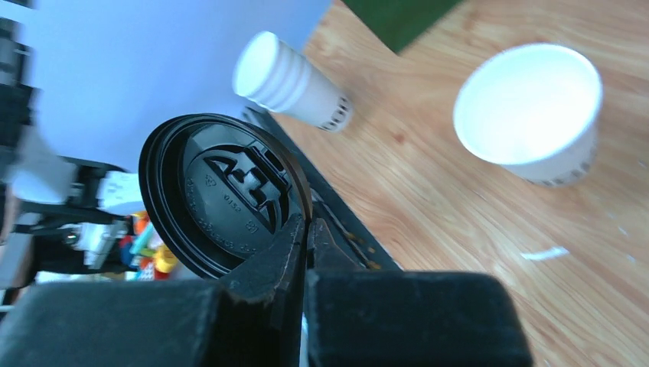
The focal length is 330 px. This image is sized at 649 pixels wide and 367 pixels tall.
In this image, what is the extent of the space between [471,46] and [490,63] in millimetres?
168

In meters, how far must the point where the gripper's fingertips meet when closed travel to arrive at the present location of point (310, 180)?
0.41

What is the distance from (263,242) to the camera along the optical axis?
0.16 meters

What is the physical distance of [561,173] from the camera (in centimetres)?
25.5

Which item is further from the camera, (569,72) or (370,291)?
(569,72)

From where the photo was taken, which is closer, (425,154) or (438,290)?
(438,290)

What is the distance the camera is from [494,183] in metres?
0.33

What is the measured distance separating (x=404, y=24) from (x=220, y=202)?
37.8 cm

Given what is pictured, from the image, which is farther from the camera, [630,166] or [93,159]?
[93,159]

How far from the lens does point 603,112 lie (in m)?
0.28

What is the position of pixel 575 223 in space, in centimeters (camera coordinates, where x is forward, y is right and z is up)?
(27.4, 21.5, -3.5)

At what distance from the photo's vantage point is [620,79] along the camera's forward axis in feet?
0.92

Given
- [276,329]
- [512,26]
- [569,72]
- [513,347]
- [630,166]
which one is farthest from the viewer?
[512,26]

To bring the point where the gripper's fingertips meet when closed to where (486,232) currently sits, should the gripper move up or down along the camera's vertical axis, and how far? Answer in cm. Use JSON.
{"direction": "down", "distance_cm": 3.2}

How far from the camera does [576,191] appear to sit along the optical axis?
28.0 centimetres

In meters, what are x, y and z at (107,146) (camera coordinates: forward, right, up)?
(0.671, -0.440, 0.073)

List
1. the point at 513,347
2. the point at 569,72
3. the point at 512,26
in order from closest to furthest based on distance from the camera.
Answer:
1. the point at 513,347
2. the point at 569,72
3. the point at 512,26

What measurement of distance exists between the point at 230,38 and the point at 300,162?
30.7 cm

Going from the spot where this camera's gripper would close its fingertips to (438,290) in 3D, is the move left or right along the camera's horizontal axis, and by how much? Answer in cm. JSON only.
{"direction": "right", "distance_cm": 1.8}

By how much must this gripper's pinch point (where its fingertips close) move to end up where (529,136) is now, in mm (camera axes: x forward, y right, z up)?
(92, 160, 51)

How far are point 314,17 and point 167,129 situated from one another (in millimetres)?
654

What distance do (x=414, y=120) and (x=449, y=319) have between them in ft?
1.35

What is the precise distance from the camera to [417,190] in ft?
1.28

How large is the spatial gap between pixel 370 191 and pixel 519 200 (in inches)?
7.00

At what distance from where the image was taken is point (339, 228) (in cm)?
47.0

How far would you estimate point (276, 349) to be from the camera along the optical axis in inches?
2.49

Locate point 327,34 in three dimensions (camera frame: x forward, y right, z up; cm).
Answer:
(61.4, 1.3, 27.6)
